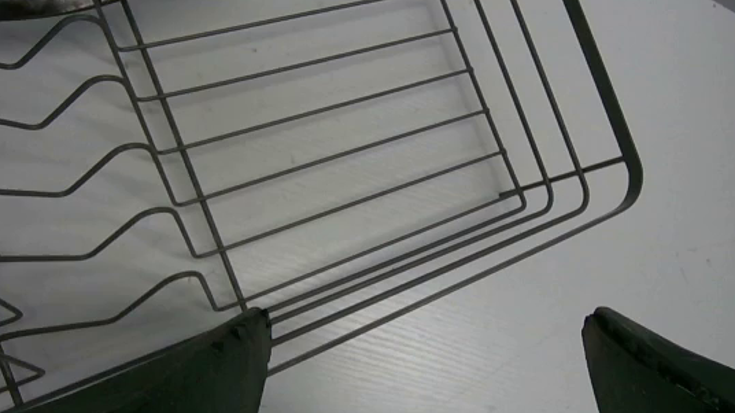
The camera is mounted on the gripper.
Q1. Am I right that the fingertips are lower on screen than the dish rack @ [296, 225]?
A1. Yes.

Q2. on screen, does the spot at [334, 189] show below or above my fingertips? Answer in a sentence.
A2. The spot at [334, 189] appears above the fingertips in the image.

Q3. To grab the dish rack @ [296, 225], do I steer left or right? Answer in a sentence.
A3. Aligning the TCP with the dish rack @ [296, 225] requires a shift to the left.

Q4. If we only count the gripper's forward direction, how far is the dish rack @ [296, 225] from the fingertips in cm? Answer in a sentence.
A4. The fingertips would come level with the dish rack @ [296, 225] after a forward move of 13.8 cm.

